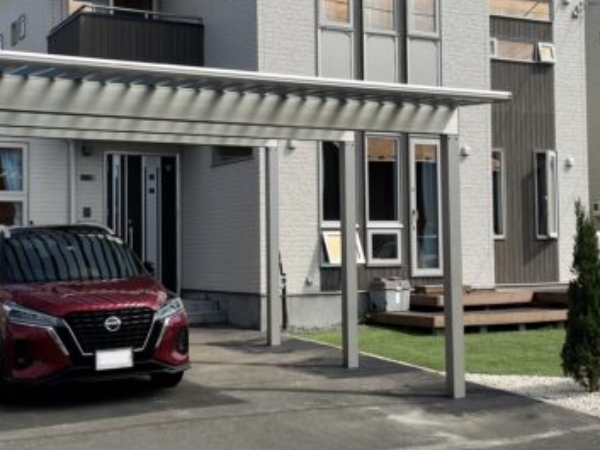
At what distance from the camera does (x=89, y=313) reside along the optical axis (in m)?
9.47

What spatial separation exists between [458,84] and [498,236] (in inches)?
111

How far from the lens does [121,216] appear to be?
17629 millimetres

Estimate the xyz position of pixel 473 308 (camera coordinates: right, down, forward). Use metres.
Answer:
(2.67, 1.28, 15.68)

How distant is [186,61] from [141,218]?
2839 mm

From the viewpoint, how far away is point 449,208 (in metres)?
9.93

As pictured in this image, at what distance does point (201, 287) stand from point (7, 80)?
9.17 metres

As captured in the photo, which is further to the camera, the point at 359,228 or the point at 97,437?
the point at 359,228

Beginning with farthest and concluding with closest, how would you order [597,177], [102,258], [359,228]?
1. [597,177]
2. [359,228]
3. [102,258]

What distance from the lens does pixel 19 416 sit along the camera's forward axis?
30.5 ft

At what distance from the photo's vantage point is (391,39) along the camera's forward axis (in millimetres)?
16893

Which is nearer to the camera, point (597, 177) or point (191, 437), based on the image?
point (191, 437)

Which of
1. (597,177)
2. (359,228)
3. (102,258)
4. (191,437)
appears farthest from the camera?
(597,177)

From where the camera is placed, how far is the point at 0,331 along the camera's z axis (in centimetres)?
970

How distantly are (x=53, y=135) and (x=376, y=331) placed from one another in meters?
6.30

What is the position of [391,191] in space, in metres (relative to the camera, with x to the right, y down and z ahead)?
(1.51, -0.56, 16.75)

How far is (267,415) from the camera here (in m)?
9.25

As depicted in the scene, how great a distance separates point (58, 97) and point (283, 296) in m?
7.42

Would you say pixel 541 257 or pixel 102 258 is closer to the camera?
pixel 102 258

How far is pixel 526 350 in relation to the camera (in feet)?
43.6

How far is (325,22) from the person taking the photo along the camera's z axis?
16.3 m

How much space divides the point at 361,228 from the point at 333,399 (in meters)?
6.68

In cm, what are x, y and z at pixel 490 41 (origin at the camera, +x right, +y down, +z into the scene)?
(342, -330, 1822)
